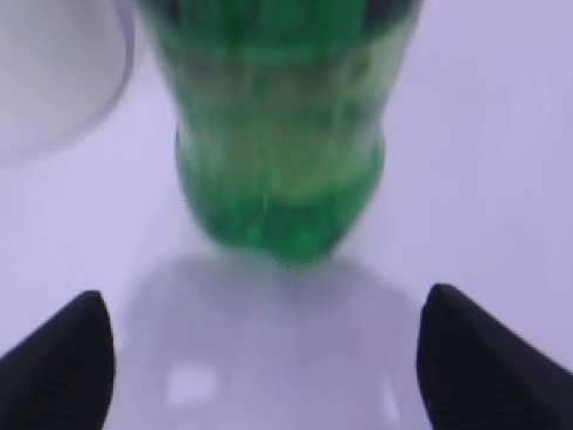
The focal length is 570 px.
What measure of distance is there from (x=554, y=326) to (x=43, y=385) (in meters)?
0.14

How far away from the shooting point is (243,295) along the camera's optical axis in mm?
172

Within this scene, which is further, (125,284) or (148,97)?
(148,97)

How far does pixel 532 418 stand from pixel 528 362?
14mm

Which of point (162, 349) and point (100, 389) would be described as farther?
point (162, 349)

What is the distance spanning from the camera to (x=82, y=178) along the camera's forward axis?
200 mm

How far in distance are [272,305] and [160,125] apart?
0.09 m

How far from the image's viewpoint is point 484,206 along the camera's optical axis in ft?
0.64

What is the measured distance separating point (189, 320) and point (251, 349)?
20 millimetres

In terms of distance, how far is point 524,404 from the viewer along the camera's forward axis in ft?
0.26

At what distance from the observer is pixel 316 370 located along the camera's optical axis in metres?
0.15

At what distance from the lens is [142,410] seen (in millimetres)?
146

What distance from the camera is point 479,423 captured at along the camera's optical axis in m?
0.09

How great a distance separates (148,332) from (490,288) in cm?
10.0

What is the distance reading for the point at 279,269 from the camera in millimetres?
178

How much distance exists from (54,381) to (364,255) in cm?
10.9

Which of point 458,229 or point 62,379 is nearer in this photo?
point 62,379

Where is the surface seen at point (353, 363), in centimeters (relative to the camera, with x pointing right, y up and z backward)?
(1.8, -4.0, -15.5)

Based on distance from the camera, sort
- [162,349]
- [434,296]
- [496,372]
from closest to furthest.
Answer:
[496,372]
[434,296]
[162,349]

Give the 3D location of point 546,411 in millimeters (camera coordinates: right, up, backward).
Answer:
(34, -26, -76)

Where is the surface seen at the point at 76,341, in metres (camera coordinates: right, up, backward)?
(-0.036, -0.022, -0.099)

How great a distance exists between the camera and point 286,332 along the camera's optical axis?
16.3cm

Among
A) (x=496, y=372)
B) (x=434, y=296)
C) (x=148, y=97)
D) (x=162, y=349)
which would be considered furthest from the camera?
(x=148, y=97)
